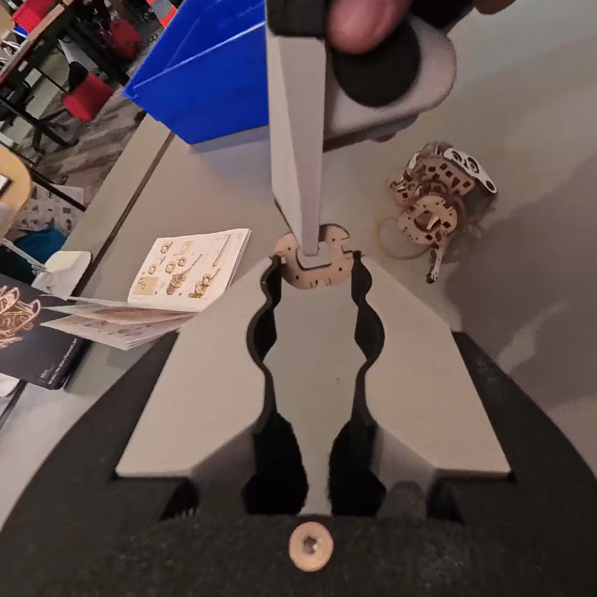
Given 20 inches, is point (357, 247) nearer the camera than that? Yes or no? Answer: yes
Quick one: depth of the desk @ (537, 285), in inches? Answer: 7.6 inches
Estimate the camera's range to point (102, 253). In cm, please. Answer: 55.3 centimeters
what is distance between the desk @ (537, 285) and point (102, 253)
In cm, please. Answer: 56.2 centimeters
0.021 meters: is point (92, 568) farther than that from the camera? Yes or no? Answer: yes
